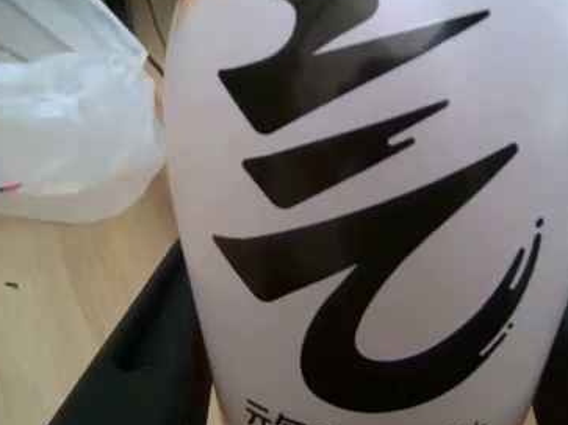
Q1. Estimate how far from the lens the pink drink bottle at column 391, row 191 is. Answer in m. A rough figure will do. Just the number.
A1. 0.06

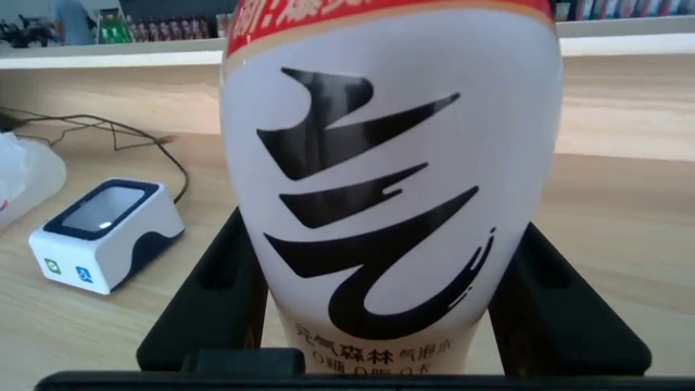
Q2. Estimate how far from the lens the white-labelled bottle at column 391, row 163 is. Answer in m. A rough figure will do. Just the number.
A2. 0.06

